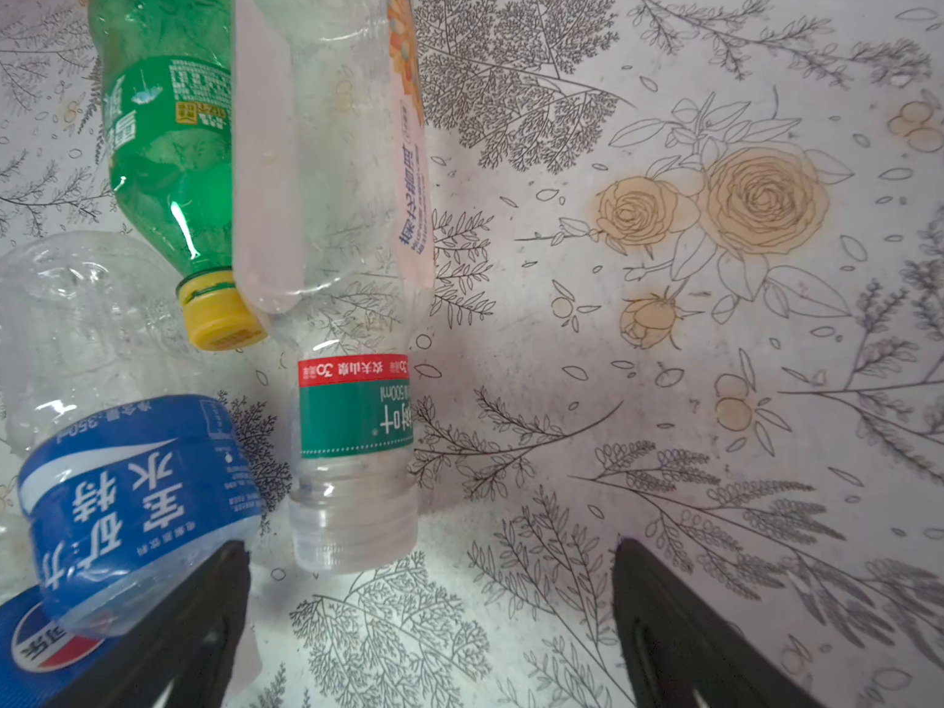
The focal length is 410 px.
With y pointing up, when moving the mouse from the Pepsi logo to the yellow cap at x=223, y=326, is the vertical offset negative or positive?
A: negative
B: positive
B
Pulling the green bottle at x=158, y=17 to centre it in the picture: is the trailing edge its left or right side?
A: left
B: right
A
If the yellow cap at x=223, y=326 tows the Pepsi logo behind it, which way is the pair heading in the image, right or left?
A: right
B: left
A
Would sliding the Pepsi logo rightward in the image start closing the horizontal gap to the yellow cap at x=223, y=326?
A: yes
B: no
A
In a per-half count of items, which half's total, right or left, does the green bottle at x=158, y=17 not add to?
A: right
B: left
A
If the picture loses rows of pixels from its top, does the yellow cap at x=223, y=326 outlast the green bottle at x=158, y=17?
A: no
B: yes
B
